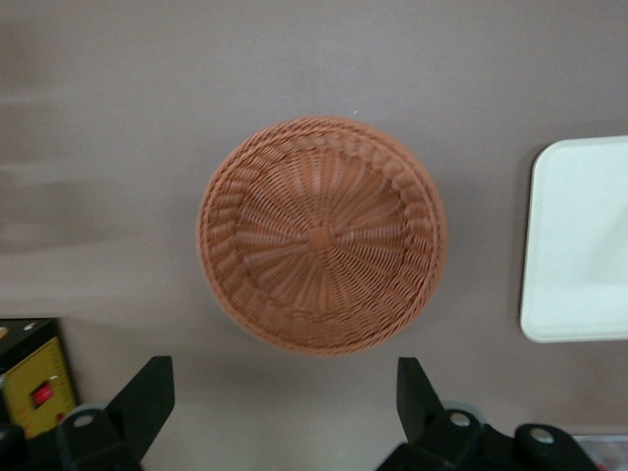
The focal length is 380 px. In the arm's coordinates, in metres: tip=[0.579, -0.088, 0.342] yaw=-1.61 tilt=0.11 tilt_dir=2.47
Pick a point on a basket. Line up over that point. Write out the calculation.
Basket: at (322, 236)
Spot straight below the gripper: (322, 217)
Gap right in the picture ~ 0.000 m
Gap up in the picture ~ -0.026 m
Picture right, in the arm's axes = (cos(yaw), sin(yaw)) = (cos(-1.61), sin(-1.61)) = (-0.039, -0.999)
Picture up, in the arm's axes = (-sin(yaw), cos(yaw)) = (0.999, -0.039)
Move = gap right * picture right + gap up * picture up = 0.000 * (-0.039, -0.999) + (-0.026) * (0.999, -0.039) = (-0.026, 0.001) m
Goal = tip + move = (0.579, -0.088) + (-0.026, 0.001) = (0.553, -0.087) m
Distance to move = sqrt((-0.026)**2 + 0.001**2) = 0.026 m
Lined up already (within 0.02 m)? 0.026 >= 0.02, so no
